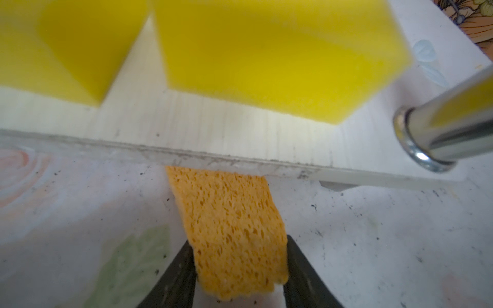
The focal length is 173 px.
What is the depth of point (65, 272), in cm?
8.9
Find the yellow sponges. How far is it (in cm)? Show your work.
Position in the image: (266, 53)
Endpoints: (164, 62), (409, 62)
Apparent size = 409 − 164 = 245 px
Actual size ≈ 7.0 cm
Depth = focal length × actual size ÷ apparent size = 173 × 7.0 ÷ 245 = 4.9 cm
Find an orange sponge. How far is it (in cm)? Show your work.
Position in the image: (221, 203)
Endpoints: (187, 238), (278, 211)
Apparent size = √((278 − 187)² + (238 − 211)²) = 95 px
Actual size ≈ 4.2 cm
Depth = focal length × actual size ÷ apparent size = 173 × 4.2 ÷ 95 = 7.6 cm
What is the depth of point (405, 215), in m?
0.14
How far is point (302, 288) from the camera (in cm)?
6.3
